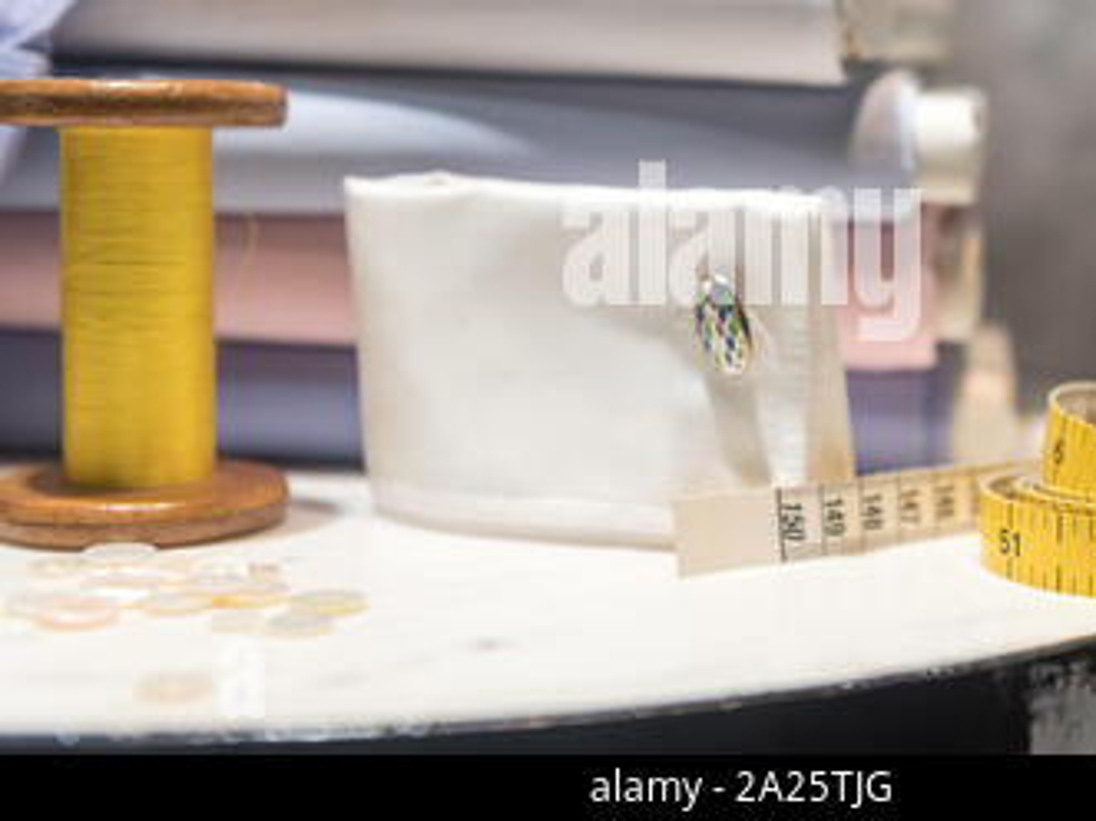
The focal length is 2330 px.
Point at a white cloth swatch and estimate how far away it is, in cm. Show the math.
Location: (581, 369)
Opposite edges: (362, 336), (839, 382)
Size in pixels = √((839 − 362)² + (382 − 336)²) = 479 px
Real size ≈ 11.1 cm
Depth = focal length × real size / size in pixels = 2330 × 11.1 / 479 = 54.0 cm
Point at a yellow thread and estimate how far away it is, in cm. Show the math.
Location: (137, 306)
Opposite edges: (134, 127), (140, 484)
Size in pixels = √((140 − 134)² + (484 − 127)²) = 357 px
Real size ≈ 8.2 cm
Depth = focal length × real size / size in pixels = 2330 × 8.2 / 357 = 53.5 cm
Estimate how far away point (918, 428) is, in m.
0.577
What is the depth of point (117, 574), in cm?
49.9
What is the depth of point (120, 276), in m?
0.530
